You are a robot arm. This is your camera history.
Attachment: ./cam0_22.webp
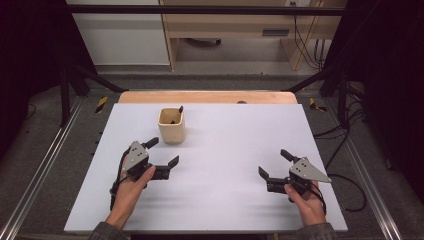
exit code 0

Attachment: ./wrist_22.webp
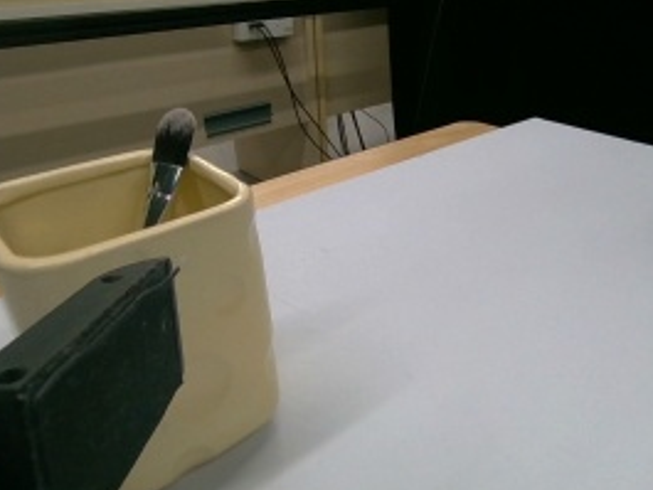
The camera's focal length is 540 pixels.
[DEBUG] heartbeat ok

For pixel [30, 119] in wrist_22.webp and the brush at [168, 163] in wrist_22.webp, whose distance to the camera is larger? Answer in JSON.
{"answer": "pixel [30, 119] in wrist_22.webp"}
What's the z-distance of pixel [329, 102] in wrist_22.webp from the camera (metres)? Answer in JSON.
{"answer_m": 1.73}
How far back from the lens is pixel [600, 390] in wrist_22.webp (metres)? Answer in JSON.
{"answer_m": 0.24}
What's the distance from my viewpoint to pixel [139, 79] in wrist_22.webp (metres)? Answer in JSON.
{"answer_m": 1.36}
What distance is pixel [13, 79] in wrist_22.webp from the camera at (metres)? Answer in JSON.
{"answer_m": 1.22}
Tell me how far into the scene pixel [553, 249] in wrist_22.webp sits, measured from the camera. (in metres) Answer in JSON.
{"answer_m": 0.36}
